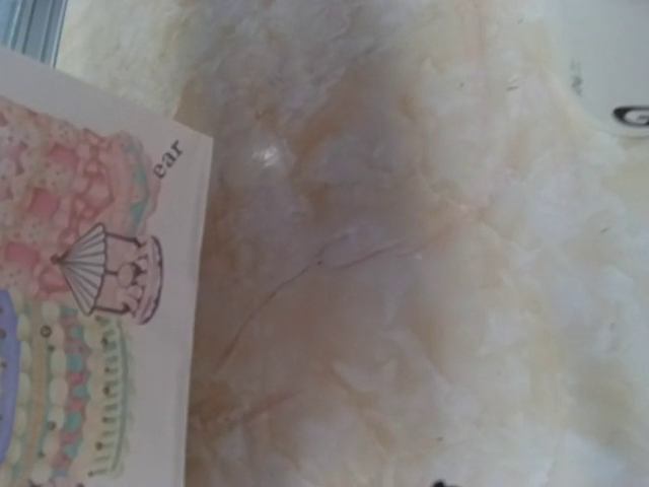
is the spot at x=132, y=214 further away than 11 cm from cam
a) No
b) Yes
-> b
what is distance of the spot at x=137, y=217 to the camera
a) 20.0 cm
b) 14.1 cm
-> a
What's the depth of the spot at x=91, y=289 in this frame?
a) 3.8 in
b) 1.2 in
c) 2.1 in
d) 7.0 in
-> d
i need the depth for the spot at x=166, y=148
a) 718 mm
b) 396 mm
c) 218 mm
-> c
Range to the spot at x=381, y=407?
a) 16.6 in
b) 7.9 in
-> b
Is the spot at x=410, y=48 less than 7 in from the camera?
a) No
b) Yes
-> a
